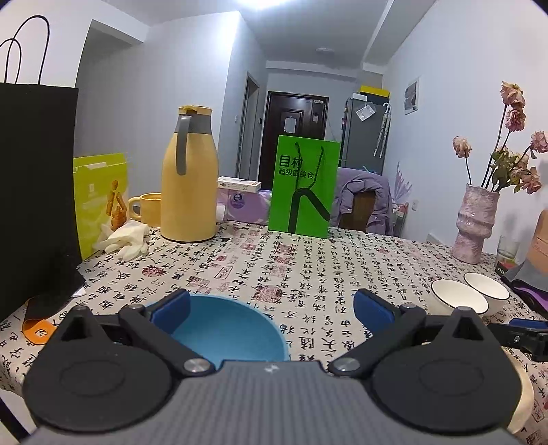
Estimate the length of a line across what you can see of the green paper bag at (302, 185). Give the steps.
Actual size ≈ 17.2 cm
Edges: (273, 182), (334, 190)
Apparent size = √((334 − 273)² + (190 − 182)²) = 62 px
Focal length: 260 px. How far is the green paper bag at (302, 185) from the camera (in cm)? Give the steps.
Depth = focal length × actual size ÷ apparent size = 260 × 17.2 ÷ 62 = 72.1 cm
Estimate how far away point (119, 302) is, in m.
0.325
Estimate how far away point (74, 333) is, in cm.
6.8
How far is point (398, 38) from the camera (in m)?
2.138
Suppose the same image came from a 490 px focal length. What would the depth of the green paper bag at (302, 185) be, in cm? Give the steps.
Depth = focal length × actual size ÷ apparent size = 490 × 17.2 ÷ 62 = 135.9 cm
